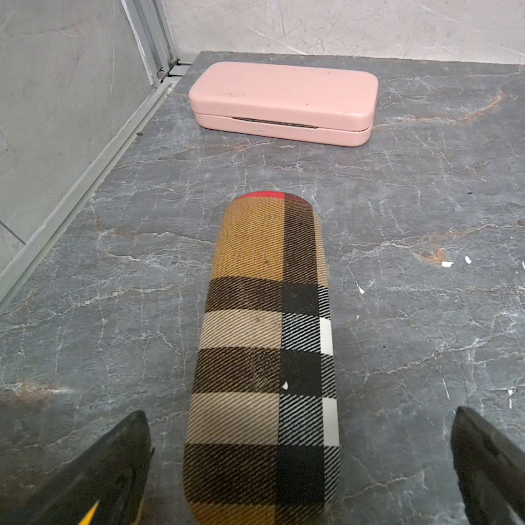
What's your best estimate of how long the pink hard case is?
[A] 41.2 centimeters
[B] 15.9 centimeters
[C] 25.6 centimeters
B

Depth of the pink hard case from the viewer?
[A] 41.0 centimeters
[B] 67.4 centimeters
[C] 24.9 centimeters
[D] 110.8 centimeters
C

